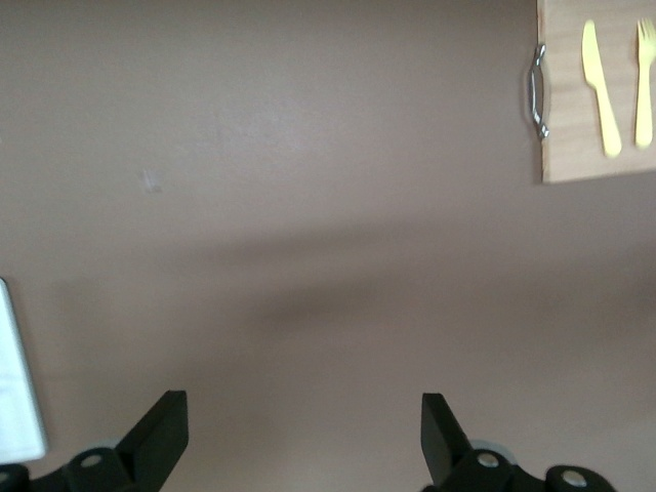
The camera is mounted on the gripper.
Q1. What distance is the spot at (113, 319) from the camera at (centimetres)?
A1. 49.7 centimeters.

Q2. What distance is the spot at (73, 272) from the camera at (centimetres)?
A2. 48.1 centimeters.

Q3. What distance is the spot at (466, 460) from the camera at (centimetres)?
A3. 10.6 centimeters.

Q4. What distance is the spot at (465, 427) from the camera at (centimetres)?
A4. 59.1 centimeters.

